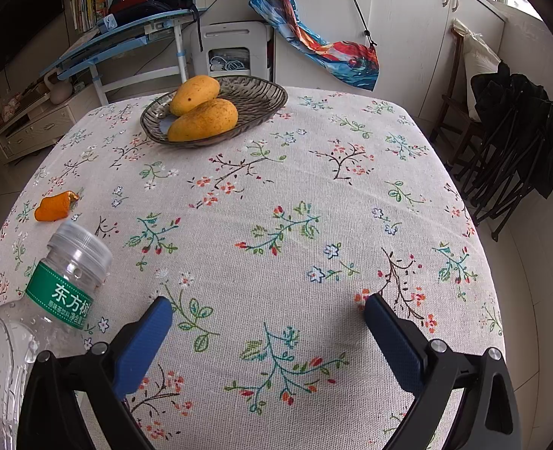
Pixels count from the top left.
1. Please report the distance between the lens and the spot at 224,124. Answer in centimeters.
17.1
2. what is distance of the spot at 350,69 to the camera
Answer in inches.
31.9
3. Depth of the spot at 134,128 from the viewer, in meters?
0.209
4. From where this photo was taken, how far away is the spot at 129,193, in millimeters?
154
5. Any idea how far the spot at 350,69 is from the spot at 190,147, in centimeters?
96.2
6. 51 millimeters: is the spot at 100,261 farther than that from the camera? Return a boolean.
True
